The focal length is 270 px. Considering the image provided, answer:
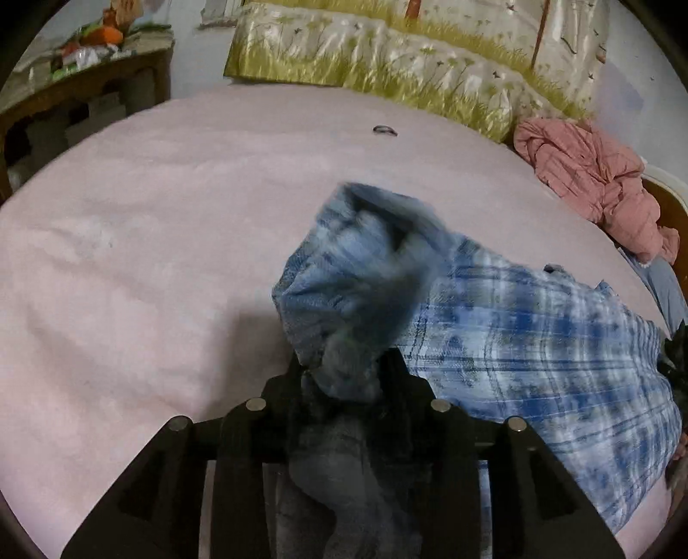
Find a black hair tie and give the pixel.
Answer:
[385, 130]

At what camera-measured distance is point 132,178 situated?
20.5 centimetres

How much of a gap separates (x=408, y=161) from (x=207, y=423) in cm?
40.0

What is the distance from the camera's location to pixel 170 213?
0.590 ft

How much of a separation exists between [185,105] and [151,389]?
66.2cm

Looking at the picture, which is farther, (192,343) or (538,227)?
(538,227)

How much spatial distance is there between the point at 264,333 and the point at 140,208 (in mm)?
171

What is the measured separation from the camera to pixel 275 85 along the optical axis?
2.310 feet

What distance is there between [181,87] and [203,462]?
144.1 cm

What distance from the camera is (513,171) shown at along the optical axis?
551 mm

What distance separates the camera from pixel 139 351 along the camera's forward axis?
0.107m

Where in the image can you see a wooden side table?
[86, 82]

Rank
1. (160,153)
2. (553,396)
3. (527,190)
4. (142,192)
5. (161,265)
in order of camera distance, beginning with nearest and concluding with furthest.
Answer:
(553,396), (161,265), (142,192), (160,153), (527,190)

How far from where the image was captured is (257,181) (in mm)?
232

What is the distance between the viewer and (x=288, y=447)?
2.64 inches

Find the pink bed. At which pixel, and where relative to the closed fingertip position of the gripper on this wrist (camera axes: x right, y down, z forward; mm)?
(151,258), offset (-131, -54, 17)

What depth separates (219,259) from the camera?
0.160 metres

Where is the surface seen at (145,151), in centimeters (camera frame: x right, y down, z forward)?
(-27.0, -18.6, 25.1)

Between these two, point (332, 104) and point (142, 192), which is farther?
point (332, 104)

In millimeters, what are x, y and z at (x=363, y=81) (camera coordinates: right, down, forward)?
(78, -766, 766)

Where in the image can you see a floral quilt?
(409, 56)
